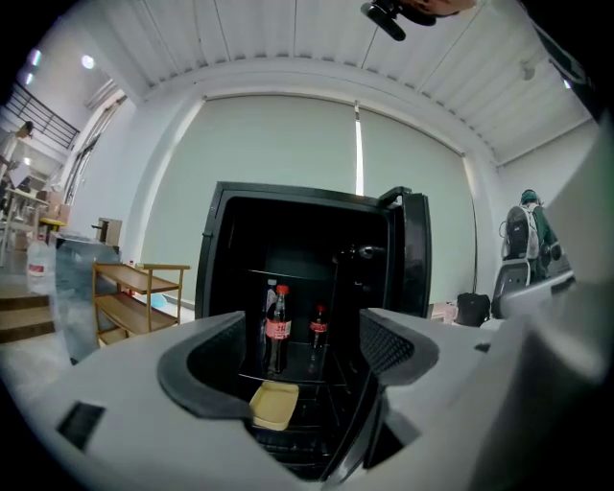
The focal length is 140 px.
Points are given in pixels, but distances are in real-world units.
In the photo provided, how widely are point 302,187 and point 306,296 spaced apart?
40.5cm

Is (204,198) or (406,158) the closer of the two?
(204,198)

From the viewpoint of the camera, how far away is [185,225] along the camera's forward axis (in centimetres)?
91.2

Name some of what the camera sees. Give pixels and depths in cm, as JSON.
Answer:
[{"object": "bottle", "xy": [277, 328], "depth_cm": 30.8}]

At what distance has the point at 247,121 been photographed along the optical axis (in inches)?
42.23

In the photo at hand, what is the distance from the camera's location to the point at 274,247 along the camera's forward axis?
54.7 centimetres

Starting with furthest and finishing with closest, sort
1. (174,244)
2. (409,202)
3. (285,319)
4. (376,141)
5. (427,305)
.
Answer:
(376,141), (174,244), (285,319), (409,202), (427,305)

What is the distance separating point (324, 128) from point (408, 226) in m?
1.401

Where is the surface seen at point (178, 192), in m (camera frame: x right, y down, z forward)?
(-1.074, -0.428, 0.931)

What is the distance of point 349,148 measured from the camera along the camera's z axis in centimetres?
113.2

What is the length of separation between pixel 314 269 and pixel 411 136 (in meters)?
1.917

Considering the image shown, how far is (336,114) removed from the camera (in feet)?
3.867

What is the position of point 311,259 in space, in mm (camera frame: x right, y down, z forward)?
(13, 62, 557)

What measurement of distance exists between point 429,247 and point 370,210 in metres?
0.124

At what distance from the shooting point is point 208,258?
23.6 centimetres

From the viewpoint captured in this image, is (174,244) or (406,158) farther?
(406,158)

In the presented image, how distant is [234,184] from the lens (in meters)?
0.260

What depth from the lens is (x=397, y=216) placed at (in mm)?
250
